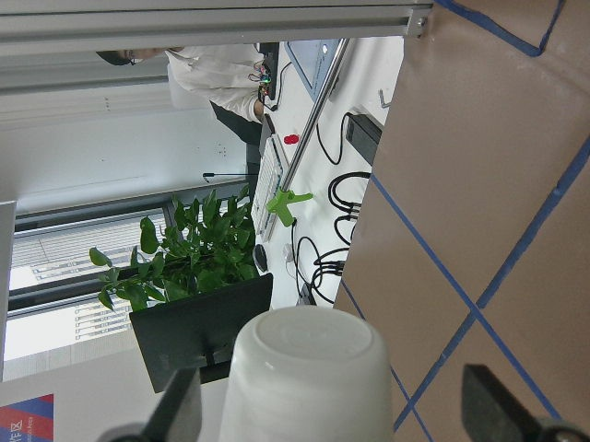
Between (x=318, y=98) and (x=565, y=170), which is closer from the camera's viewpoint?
(x=565, y=170)

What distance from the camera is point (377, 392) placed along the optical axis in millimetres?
136

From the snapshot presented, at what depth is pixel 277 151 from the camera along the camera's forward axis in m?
1.160

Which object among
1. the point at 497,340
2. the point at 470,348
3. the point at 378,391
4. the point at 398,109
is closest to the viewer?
the point at 378,391

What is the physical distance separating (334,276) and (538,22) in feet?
2.211

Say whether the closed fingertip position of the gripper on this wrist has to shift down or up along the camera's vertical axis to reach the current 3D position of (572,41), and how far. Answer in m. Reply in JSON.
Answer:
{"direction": "up", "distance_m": 0.188}

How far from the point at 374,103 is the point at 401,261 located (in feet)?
0.916

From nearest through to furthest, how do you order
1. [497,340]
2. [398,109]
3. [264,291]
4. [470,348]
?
[497,340] → [470,348] → [398,109] → [264,291]

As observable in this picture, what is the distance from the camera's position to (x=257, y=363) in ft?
0.446

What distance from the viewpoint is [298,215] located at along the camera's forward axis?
3.815 ft

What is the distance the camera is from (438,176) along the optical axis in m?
0.474

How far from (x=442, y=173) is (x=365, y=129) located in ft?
0.845

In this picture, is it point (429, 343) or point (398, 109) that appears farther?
point (429, 343)

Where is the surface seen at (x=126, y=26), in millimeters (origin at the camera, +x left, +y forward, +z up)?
(134, 337, 154)

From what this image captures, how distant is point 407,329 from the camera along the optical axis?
0.593 m

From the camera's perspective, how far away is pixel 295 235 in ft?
3.983

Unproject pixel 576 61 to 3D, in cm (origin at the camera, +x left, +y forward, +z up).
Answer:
(-20.2, 30.8, 11.6)

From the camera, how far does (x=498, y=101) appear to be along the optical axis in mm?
379

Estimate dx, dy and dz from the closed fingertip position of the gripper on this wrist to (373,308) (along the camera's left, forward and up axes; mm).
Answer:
(-110, 517, -80)

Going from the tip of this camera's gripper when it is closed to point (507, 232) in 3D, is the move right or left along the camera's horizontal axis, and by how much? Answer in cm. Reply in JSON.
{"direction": "right", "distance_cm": 18.4}

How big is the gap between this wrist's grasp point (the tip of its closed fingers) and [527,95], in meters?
0.306

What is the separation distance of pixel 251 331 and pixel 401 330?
506mm

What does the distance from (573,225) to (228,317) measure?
32.32 inches

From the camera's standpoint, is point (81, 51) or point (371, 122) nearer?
point (81, 51)

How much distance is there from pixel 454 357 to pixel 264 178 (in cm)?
89.4

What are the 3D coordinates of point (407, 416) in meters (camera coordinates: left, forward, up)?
(-0.166, 0.639, -0.292)

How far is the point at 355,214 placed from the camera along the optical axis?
0.760m
